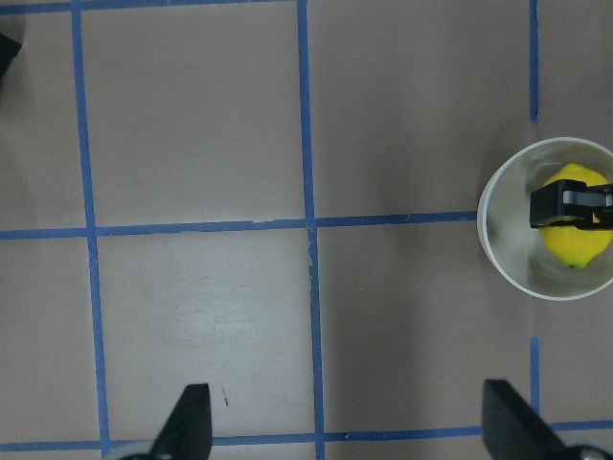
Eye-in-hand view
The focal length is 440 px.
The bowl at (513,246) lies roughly 0.384 meters from the fingertips.
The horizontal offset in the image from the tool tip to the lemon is 0.236 meters to the right.
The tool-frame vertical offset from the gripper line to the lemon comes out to 0.014 meters up.
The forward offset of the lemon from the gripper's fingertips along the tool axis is 0.261 meters.
